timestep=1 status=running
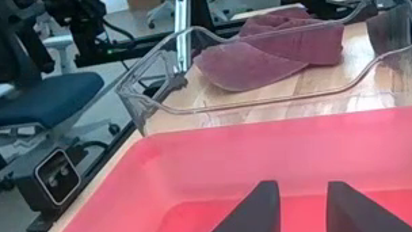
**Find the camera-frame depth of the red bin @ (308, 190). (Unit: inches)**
14.1

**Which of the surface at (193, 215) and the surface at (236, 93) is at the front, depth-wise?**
surface at (193, 215)

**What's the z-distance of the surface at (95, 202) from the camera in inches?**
13.5

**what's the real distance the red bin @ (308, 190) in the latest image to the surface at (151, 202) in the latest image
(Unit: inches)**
5.3

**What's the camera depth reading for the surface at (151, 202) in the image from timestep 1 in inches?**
15.2

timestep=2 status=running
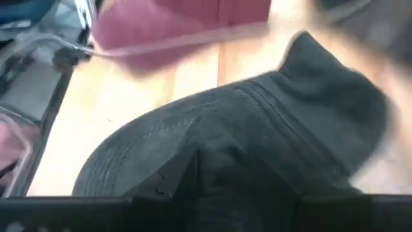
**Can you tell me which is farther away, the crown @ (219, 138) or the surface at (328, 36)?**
surface at (328, 36)

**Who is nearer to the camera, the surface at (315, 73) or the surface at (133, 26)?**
surface at (315, 73)

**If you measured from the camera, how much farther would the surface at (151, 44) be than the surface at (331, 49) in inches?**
1.3

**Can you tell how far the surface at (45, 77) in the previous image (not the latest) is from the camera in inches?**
103.5

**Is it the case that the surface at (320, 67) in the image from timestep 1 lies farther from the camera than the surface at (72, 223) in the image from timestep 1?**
Yes.

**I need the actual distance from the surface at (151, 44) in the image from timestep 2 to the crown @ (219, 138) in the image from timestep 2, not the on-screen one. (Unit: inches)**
5.3

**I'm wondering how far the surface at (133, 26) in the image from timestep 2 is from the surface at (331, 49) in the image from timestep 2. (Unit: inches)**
8.1

